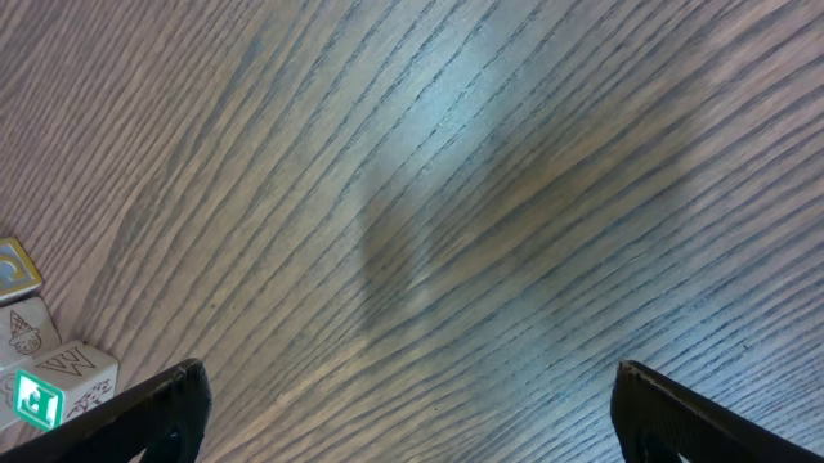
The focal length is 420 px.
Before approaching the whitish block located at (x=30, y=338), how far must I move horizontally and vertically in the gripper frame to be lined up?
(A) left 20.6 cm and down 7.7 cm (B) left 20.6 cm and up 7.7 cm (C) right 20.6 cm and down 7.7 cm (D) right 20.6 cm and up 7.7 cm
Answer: A
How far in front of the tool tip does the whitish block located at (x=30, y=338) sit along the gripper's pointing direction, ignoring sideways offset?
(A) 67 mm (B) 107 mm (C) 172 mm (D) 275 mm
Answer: B
